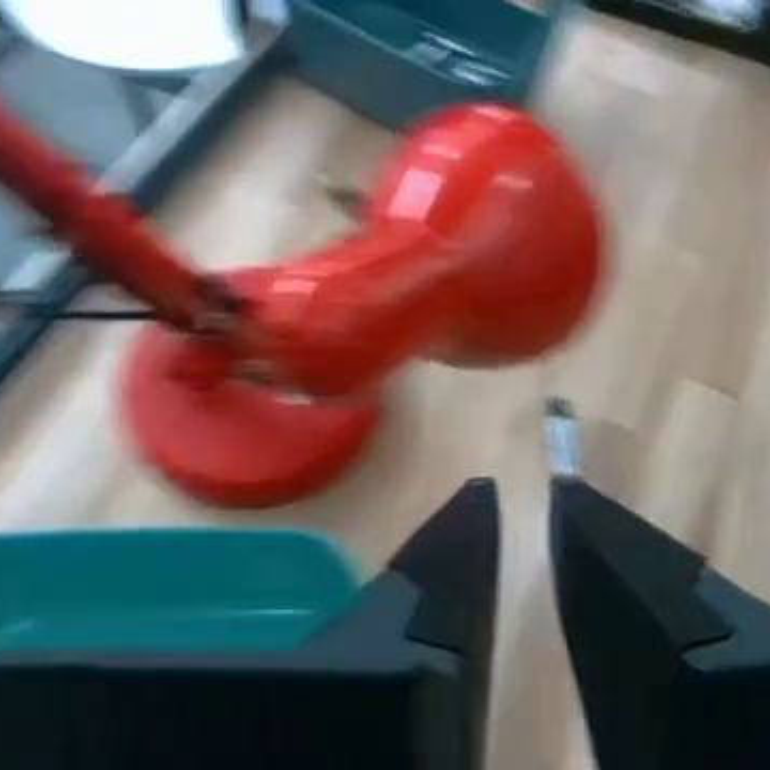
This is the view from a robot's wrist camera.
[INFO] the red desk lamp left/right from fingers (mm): left 16
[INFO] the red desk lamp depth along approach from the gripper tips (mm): 172
